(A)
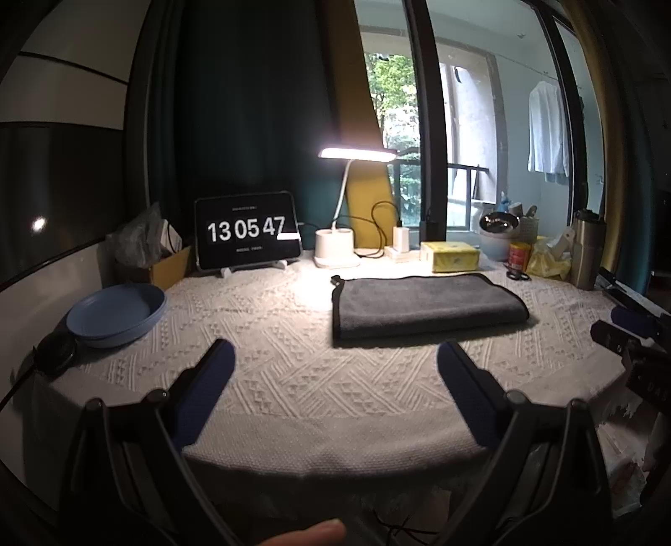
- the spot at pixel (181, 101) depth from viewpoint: 49 centimeters.
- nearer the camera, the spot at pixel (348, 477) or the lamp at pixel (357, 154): The spot at pixel (348, 477).
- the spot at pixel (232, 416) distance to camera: 19 centimeters.
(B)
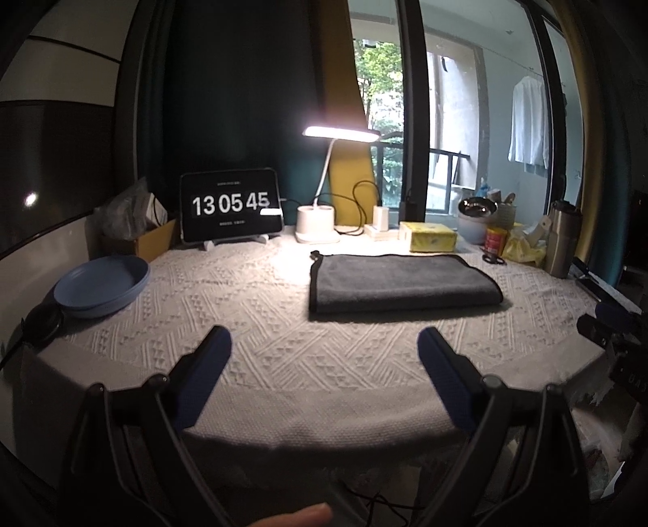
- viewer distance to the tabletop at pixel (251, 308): 32 centimeters.
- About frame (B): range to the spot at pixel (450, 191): 226 centimeters.
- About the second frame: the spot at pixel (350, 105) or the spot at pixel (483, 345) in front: The spot at pixel (483, 345).
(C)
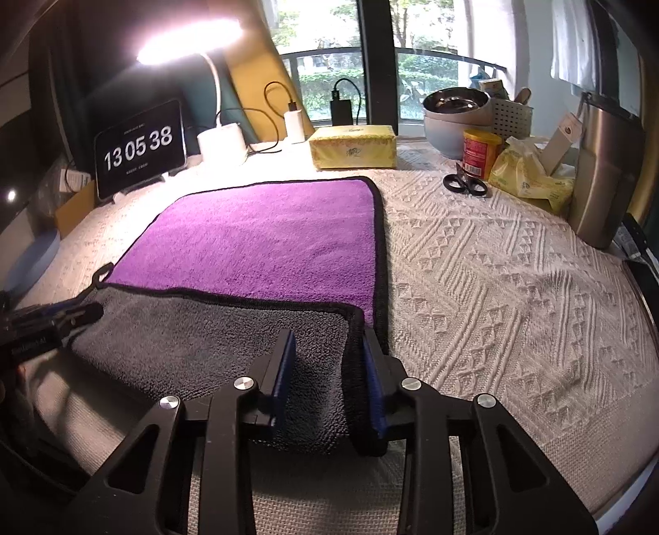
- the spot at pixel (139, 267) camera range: 22 centimeters.
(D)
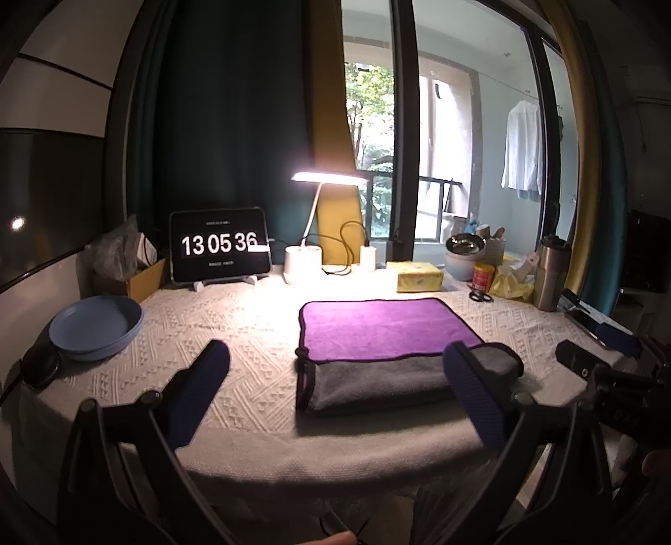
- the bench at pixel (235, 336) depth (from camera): 38 centimeters.
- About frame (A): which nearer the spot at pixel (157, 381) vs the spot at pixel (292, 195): The spot at pixel (157, 381).
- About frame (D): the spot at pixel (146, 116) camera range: 44 centimeters.
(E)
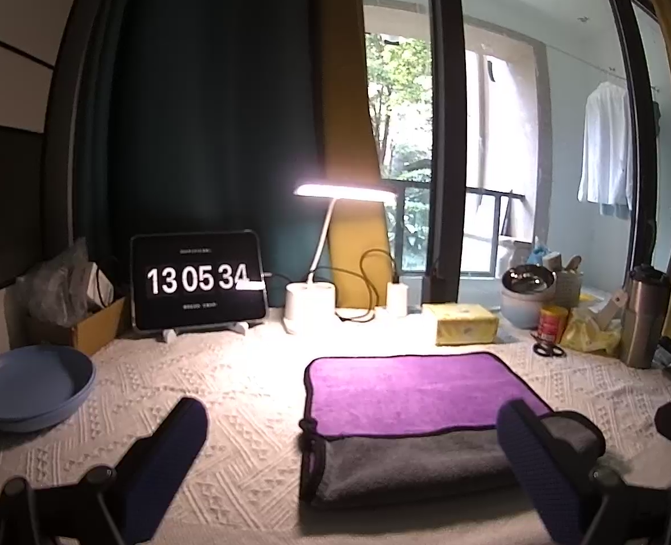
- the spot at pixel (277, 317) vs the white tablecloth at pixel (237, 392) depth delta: 29 centimeters.
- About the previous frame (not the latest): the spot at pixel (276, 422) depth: 23 centimeters.
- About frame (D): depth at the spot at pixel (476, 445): 19 centimeters.
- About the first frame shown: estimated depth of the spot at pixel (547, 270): 44 centimeters.
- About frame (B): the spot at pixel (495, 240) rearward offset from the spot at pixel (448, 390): 43 centimeters.
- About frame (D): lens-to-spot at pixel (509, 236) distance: 227 centimeters.
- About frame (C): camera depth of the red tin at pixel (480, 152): 27 centimeters.
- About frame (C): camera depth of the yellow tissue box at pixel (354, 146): 32 centimeters.
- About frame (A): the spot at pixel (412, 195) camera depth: 258 centimeters.
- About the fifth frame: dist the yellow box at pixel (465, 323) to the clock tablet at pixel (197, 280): 48 centimeters.
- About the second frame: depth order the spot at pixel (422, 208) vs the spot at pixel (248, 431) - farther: The spot at pixel (422, 208).
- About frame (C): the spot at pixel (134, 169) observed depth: 42 centimeters.
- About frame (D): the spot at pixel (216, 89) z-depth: 49 centimeters.
